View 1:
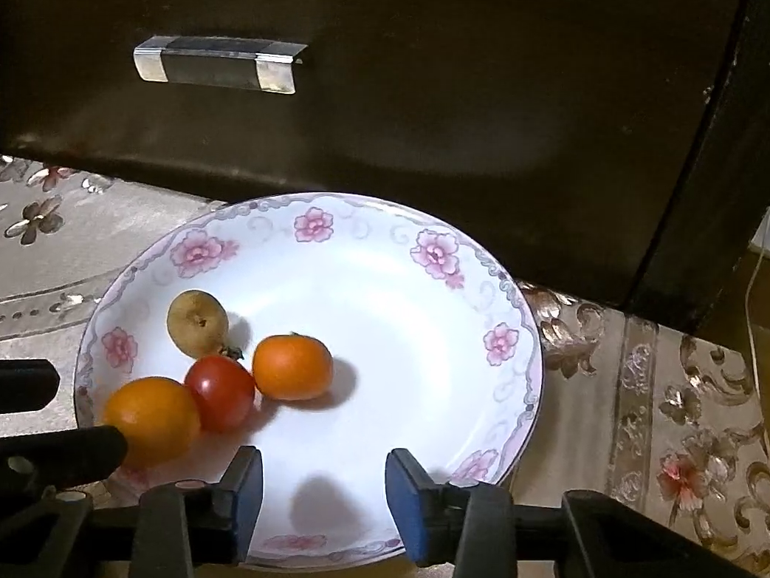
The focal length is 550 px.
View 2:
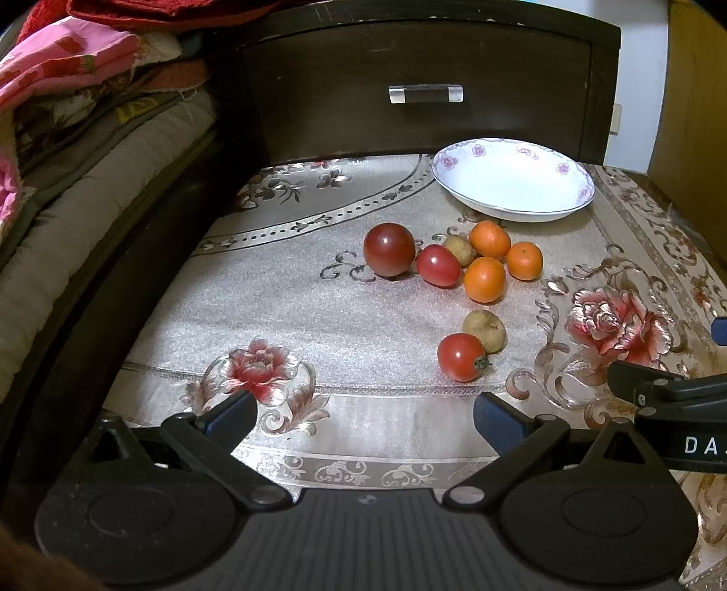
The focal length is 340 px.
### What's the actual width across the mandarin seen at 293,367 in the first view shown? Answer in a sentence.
I'd say 3.1 cm.

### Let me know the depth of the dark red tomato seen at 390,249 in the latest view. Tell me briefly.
24.4 cm, roughly.

